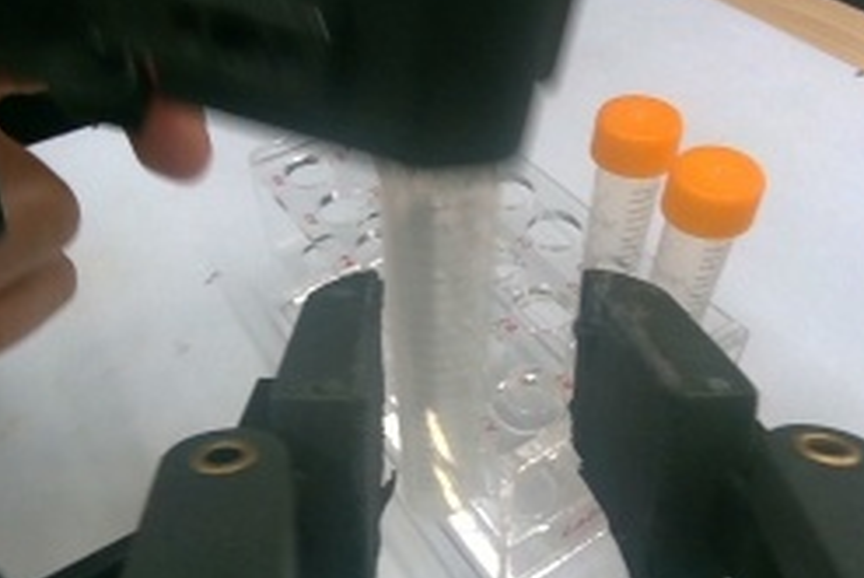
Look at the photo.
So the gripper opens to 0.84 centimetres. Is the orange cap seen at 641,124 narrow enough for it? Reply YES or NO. NO
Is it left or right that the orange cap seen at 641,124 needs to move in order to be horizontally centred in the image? left
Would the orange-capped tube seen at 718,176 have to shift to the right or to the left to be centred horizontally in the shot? left
